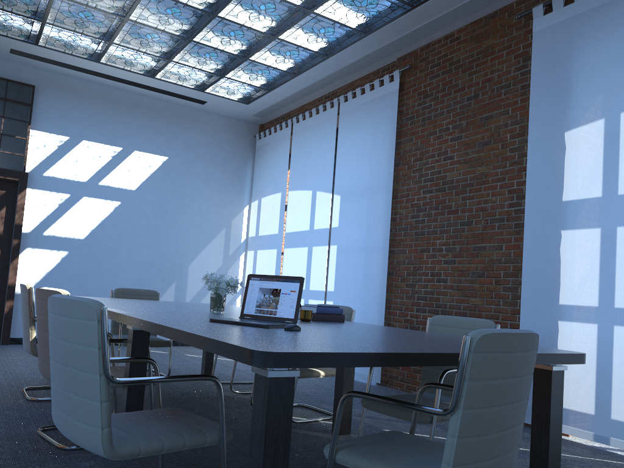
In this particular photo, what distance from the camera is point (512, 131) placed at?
5.16 meters

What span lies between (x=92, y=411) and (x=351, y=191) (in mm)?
5499

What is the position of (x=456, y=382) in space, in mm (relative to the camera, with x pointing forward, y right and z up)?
(1760, 472, -413)

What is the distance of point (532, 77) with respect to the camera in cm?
494

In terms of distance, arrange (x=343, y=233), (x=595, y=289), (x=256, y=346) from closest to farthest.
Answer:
(x=256, y=346) → (x=595, y=289) → (x=343, y=233)

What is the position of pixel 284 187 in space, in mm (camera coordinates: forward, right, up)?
(8617, -433, 1078)

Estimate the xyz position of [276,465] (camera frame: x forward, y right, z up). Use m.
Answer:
(1.75, -0.11, -0.68)

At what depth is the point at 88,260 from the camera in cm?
817

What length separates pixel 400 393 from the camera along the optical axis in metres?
5.88

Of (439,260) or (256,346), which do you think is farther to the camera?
(439,260)

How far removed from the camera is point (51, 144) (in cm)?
793

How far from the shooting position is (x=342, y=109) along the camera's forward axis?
24.5 feet

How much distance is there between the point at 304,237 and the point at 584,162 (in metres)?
4.26

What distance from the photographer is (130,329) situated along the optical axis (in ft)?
10.4

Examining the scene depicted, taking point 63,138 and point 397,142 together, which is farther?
point 63,138

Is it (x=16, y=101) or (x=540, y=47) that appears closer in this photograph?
(x=540, y=47)

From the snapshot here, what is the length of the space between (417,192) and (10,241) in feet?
18.8

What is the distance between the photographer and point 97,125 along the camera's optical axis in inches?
326

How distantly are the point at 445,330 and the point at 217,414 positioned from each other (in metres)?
1.92

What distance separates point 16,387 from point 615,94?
5581 mm

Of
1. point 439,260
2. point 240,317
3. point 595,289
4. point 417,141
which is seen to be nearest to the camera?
point 240,317

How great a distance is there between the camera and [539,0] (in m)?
5.05

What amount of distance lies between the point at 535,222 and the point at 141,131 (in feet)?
20.8
